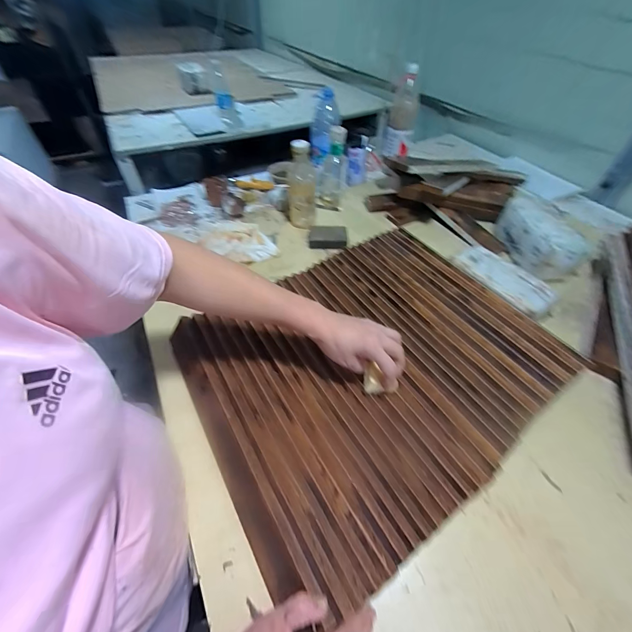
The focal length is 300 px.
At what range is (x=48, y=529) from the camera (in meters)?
0.179

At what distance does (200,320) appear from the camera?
0.541 m

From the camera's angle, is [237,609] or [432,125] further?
[432,125]

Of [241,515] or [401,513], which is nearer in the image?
[401,513]

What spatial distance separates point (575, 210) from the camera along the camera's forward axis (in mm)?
930

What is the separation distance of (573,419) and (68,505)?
2.093 ft

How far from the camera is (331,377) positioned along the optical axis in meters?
0.462

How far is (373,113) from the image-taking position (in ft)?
4.991

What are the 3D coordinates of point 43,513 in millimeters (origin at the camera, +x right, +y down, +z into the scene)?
(-163, 118, 178)

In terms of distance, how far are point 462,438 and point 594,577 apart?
208 mm

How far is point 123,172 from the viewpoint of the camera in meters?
1.228

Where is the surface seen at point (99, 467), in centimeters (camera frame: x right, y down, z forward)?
(-16.0, 11.3, 22.0)

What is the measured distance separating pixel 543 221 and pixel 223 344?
2.425ft

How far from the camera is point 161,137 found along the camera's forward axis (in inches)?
51.35

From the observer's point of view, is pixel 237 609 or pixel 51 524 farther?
pixel 237 609

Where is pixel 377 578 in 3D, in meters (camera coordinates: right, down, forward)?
(0.064, 0.274, 0.310)

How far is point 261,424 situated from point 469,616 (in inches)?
12.67

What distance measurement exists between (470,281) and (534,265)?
0.636ft

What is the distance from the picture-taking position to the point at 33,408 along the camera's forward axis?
182 mm

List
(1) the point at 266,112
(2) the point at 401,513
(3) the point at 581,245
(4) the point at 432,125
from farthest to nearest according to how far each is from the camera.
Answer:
(1) the point at 266,112
(4) the point at 432,125
(3) the point at 581,245
(2) the point at 401,513

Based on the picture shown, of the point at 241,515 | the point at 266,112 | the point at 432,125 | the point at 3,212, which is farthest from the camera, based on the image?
the point at 266,112

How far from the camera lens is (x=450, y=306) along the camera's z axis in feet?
1.885

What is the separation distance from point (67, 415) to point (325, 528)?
0.941ft
